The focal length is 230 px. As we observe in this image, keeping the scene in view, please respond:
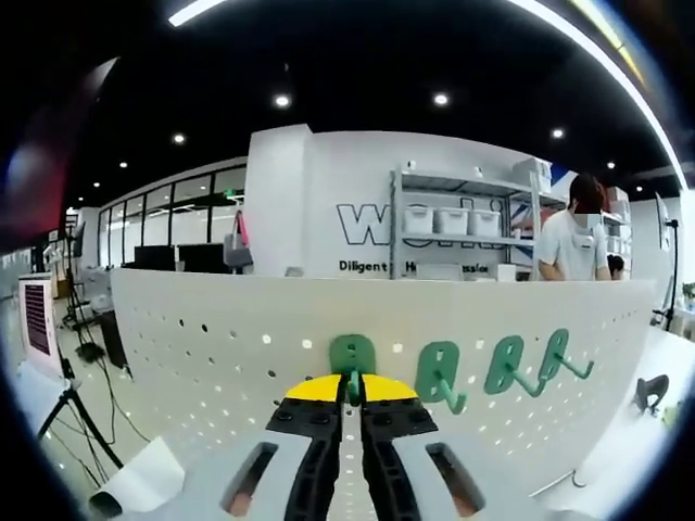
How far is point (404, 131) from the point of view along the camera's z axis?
2.365 metres

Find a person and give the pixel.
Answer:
(576,233)

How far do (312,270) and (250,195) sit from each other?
1.120 metres

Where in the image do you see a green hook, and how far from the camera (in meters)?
[351, 356], 0.122 meters

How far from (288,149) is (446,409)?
8.746ft

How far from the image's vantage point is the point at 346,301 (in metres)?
0.121

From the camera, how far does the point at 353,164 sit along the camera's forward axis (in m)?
2.437

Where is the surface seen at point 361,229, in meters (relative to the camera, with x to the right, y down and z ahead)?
(0.108, -0.423, 2.478)

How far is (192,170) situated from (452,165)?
4172 mm

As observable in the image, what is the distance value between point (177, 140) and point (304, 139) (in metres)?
1.988

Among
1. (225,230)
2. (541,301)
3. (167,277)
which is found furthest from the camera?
(225,230)

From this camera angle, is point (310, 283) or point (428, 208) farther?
point (428, 208)

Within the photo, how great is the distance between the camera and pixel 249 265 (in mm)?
2283

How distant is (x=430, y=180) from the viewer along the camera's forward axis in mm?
1968

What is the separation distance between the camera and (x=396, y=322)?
120 millimetres

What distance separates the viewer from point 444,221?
1.891 meters

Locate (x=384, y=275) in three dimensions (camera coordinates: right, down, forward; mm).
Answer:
(371, 75, 2500)

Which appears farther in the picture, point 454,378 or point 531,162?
point 531,162

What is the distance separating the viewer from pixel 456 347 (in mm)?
118
